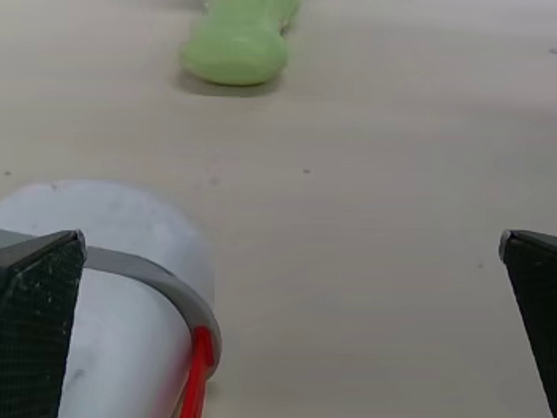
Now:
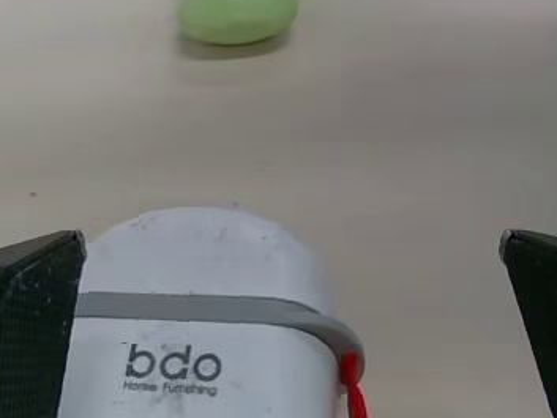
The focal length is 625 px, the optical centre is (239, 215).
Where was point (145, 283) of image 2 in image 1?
[37, 228]
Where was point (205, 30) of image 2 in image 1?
[201, 67]
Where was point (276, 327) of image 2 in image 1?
[132, 279]
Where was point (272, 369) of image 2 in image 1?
[112, 311]
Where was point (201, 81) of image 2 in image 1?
[186, 109]
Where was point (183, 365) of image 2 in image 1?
hidden
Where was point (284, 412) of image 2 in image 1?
[109, 346]
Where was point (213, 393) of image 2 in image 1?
hidden
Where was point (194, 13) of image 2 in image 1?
[194, 50]
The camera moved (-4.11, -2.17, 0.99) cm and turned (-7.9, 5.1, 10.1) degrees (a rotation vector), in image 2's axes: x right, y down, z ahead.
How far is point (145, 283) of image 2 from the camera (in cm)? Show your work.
In image 1: (37, 228)
Lens distortion: small
Without the rotation = (37, 228) rotated by (7.9, -5.1, -10.1) degrees = (-29, 183)
Parallax in x = -29 - 145 = -174 px
Pixels from centre = -29 - 239 = -268 px
Depth = (focal length · move right - pixels from centre · move ahead) / parallax = (625 · (-4.11) - (-268) · 0.99) / (-174) = (-2568.75 - (-265.32)) / (-174) = -2303.43 / (-174) = 13.2 cm
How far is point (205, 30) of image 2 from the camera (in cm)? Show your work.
In image 1: (201, 67)
Lens distortion: small
Without the rotation = (201, 67) rotated by (7.9, -5.1, -10.1) degrees = (107, -15)
Parallax in x = 107 - 205 = -98 px
Pixels from centre = 107 - 239 = -132 px
Depth = (focal length · move right - pixels from centre · move ahead) / parallax = (625 · (-4.11) - (-132) · 0.99) / (-98) = (-2568.75 - (-130.68)) / (-98) = -2438.07 / (-98) = 24.9 cm
